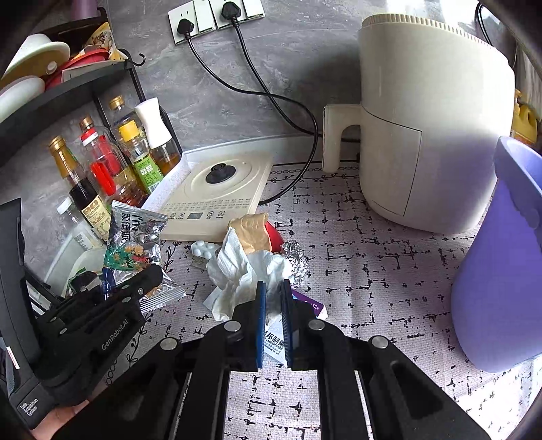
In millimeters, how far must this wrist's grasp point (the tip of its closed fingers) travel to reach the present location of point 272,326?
59

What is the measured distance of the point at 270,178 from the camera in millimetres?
373

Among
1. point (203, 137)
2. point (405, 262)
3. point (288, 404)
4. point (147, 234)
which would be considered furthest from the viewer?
point (203, 137)

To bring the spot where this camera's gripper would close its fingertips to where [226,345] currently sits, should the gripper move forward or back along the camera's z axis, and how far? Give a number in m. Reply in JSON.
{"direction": "back", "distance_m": 0.062}

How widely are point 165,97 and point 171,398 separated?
49.3 centimetres

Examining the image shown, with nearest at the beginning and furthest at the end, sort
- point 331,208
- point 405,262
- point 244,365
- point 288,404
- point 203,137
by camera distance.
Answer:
1. point 244,365
2. point 288,404
3. point 405,262
4. point 331,208
5. point 203,137

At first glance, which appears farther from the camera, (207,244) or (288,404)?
(207,244)

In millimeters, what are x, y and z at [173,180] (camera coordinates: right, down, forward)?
(-205, -109, 394)

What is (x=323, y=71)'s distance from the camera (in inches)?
11.02

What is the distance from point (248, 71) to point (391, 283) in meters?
0.402

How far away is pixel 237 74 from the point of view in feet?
0.988

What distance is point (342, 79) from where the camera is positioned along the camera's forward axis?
28.2cm

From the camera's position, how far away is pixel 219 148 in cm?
41.6

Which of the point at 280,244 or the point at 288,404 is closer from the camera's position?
the point at 288,404

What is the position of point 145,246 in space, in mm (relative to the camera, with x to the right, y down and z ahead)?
(-115, 14, 166)

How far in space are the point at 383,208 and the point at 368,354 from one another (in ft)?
0.715

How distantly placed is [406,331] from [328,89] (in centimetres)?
38.8

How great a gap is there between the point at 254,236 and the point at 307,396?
0.521 feet

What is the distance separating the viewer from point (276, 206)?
1.029 ft

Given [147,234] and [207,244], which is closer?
[147,234]

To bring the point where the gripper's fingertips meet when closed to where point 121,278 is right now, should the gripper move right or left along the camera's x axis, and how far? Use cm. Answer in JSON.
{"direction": "left", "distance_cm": 12.5}

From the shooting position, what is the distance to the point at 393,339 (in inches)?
5.97

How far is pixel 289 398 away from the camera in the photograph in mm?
137

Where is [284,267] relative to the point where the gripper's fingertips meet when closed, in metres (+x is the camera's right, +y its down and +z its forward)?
(0.007, -0.014, 0.002)

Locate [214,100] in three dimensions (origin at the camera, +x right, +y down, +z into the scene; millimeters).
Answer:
(-112, -264, 345)

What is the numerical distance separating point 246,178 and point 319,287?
0.213 metres

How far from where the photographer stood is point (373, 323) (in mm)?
168
